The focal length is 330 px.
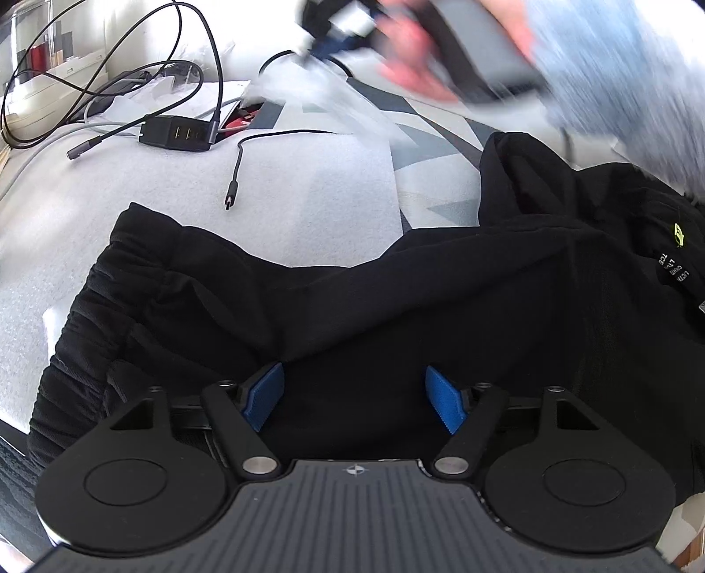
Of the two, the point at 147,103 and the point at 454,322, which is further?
the point at 147,103

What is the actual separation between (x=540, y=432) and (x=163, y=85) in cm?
49.9

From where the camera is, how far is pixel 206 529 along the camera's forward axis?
0.04 m

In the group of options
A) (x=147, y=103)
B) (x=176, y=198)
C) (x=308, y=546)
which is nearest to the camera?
(x=308, y=546)

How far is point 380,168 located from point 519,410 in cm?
23.9

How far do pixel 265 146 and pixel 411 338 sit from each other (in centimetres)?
21.9

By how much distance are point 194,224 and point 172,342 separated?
0.09 metres

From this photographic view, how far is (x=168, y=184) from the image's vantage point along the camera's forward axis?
0.20 metres

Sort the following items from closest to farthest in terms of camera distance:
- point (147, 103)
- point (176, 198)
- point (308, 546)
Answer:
point (308, 546)
point (176, 198)
point (147, 103)

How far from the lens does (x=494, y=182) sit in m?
0.26

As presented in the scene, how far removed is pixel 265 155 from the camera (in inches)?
10.07

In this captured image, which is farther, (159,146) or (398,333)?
(159,146)

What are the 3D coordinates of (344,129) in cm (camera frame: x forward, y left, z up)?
(30.9, 1.0, 16.7)

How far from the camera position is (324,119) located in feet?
1.04

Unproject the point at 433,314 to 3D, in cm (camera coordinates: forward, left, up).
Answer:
(15.0, -3.7, -1.0)

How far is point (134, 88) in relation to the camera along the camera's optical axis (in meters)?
0.31

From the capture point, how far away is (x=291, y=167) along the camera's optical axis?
251mm

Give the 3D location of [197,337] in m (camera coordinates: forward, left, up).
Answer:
(0.137, 0.071, -0.021)

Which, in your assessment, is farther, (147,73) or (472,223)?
(147,73)

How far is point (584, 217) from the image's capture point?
0.28 metres

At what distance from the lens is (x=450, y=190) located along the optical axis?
0.28 metres

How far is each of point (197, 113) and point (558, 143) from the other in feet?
1.77

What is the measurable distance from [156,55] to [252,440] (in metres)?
0.56
